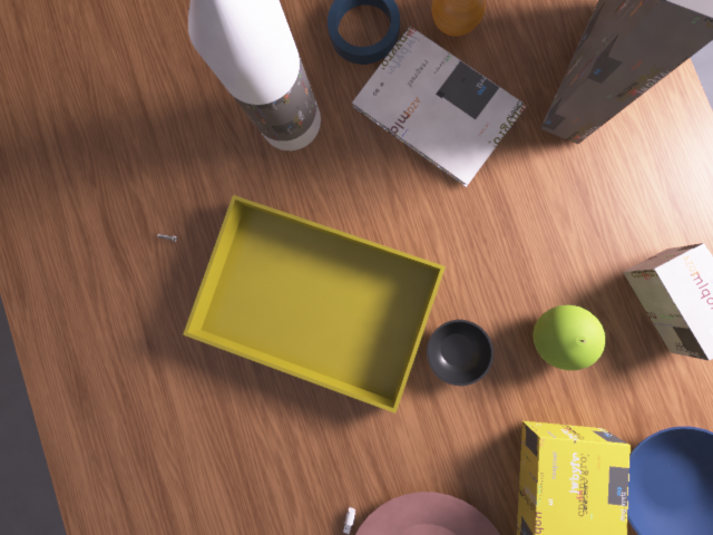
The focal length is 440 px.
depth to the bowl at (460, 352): 23 inches
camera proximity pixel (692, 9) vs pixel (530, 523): pixel (692, 9)
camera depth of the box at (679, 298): 20 inches
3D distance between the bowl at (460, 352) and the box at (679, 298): 10 inches
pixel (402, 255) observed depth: 22 inches
